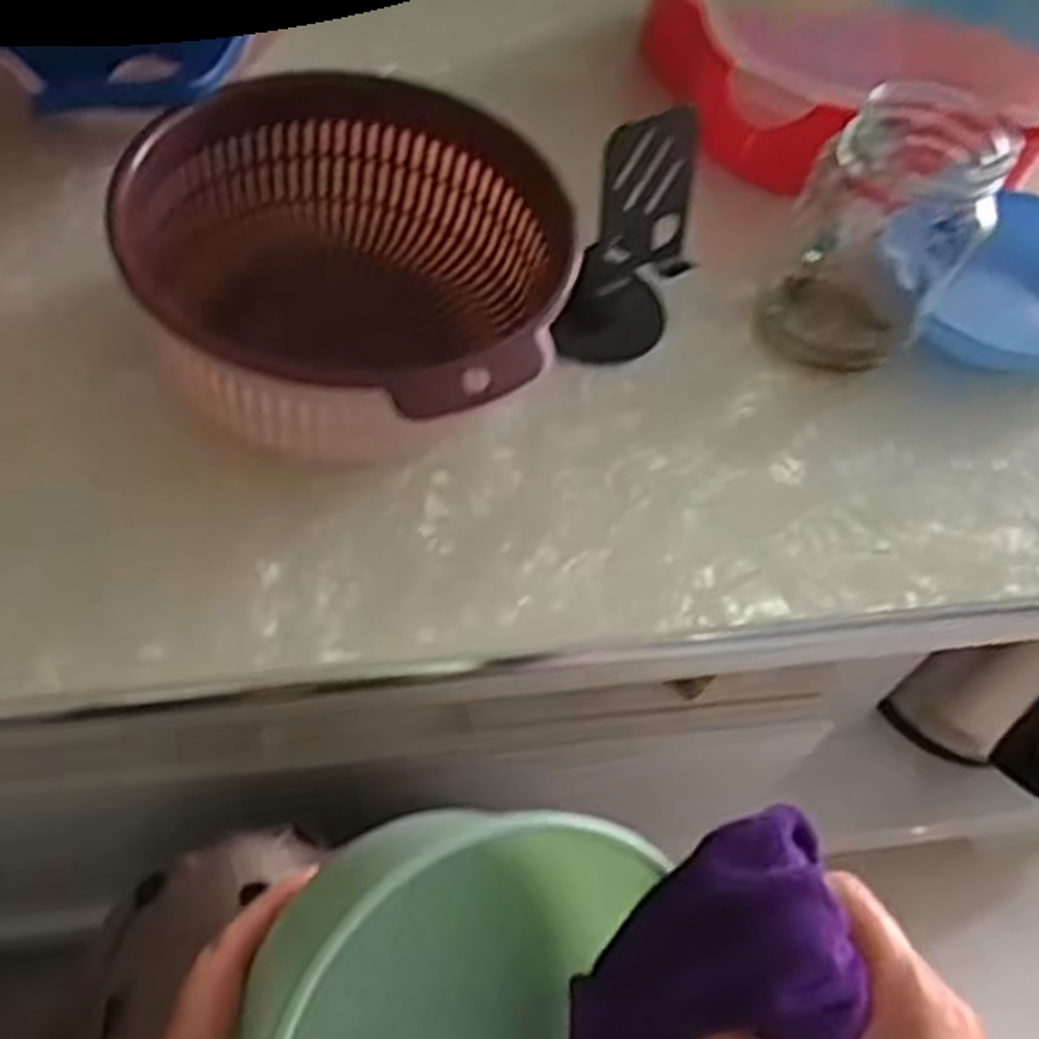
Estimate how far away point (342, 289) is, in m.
0.45
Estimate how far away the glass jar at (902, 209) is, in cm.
52.6
